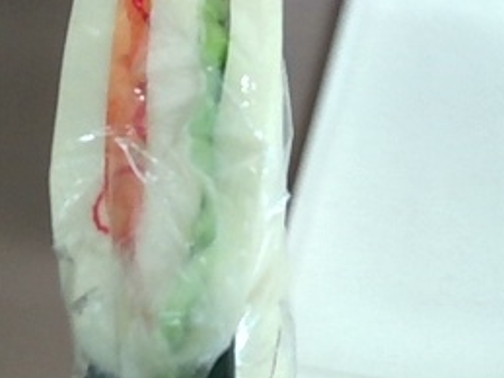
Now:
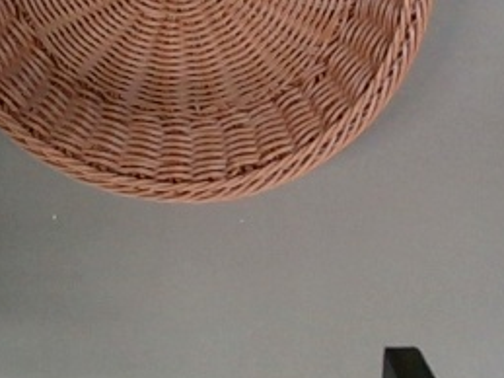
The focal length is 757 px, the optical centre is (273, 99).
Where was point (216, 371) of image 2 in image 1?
out of view
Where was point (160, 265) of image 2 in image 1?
out of view
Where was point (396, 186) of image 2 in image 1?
out of view
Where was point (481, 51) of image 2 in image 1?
out of view
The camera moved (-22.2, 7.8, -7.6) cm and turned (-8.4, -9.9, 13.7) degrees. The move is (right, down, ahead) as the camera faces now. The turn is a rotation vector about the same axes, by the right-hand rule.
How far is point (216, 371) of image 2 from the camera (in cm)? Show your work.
Match in image 1: out of view, so can't triangulate
Depth ≈ 59.0 cm
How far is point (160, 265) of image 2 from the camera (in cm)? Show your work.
Match in image 1: out of view, so can't triangulate
Depth ≈ 55.3 cm
